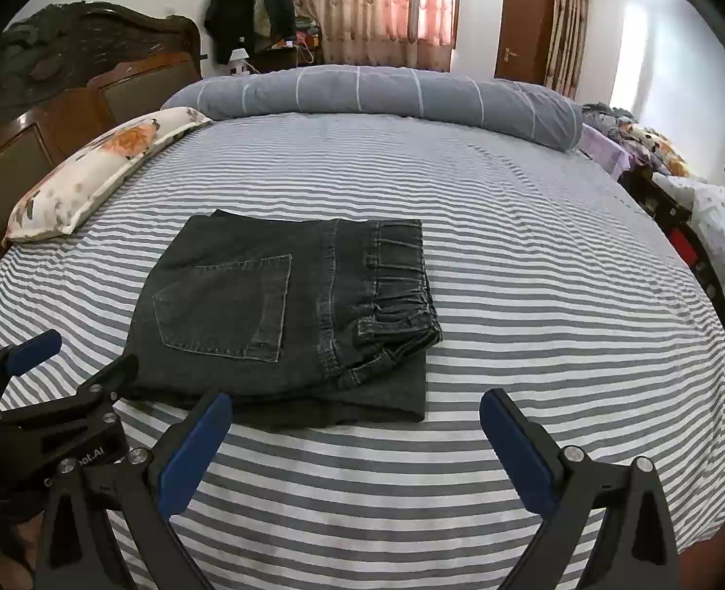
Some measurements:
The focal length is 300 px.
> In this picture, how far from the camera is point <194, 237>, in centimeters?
Roughly 30.3 centimeters
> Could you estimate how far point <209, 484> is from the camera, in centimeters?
Roughly 16.6 centimeters
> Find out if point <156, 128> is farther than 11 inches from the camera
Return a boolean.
True
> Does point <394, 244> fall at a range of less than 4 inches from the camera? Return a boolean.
False
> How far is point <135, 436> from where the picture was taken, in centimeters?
Roughly 17.5 centimeters
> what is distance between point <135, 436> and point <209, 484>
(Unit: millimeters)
Roughly 81 millimeters
